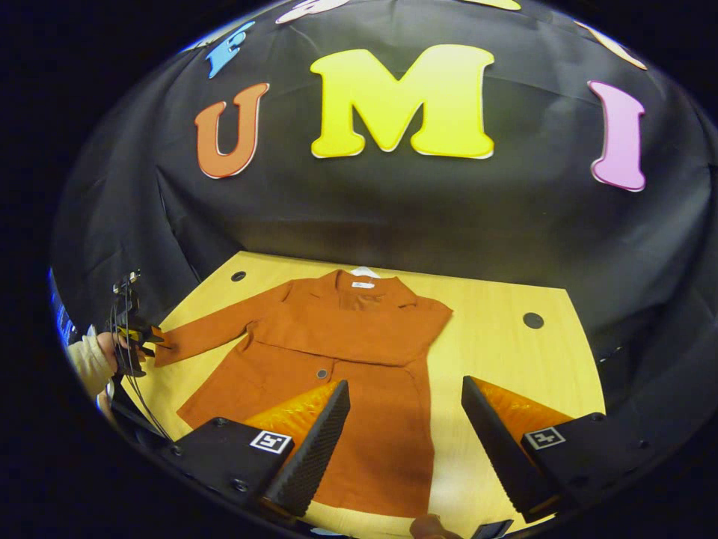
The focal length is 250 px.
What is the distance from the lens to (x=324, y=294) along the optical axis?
1.931ft

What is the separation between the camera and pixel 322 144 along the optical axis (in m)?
0.436

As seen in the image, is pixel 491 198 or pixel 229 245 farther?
pixel 229 245

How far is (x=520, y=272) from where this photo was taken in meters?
0.515

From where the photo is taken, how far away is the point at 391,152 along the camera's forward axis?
0.404m

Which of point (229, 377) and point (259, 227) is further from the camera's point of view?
point (259, 227)

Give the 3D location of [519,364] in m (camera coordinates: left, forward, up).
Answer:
(-0.297, 0.348, -0.210)

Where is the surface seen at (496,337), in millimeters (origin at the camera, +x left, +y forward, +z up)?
(-281, 419, -162)

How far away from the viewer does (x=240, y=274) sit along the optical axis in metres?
0.749

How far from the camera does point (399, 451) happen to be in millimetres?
248

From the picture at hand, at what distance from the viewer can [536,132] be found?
0.911 feet

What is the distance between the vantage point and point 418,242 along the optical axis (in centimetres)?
55.0

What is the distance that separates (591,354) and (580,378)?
3.45 inches

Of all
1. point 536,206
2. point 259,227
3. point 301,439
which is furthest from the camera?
point 259,227

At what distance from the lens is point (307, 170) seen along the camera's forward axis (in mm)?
489

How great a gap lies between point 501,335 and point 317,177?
1.831ft

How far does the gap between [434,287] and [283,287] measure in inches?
16.09

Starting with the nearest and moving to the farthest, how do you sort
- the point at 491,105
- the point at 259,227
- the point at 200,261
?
the point at 491,105, the point at 259,227, the point at 200,261

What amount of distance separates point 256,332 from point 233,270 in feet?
1.247

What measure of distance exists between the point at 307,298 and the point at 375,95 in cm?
53.1

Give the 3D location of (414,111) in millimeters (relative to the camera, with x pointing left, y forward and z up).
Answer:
(-81, 334, 323)

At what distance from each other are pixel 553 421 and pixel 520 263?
542 mm

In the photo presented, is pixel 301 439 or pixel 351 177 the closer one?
pixel 301 439
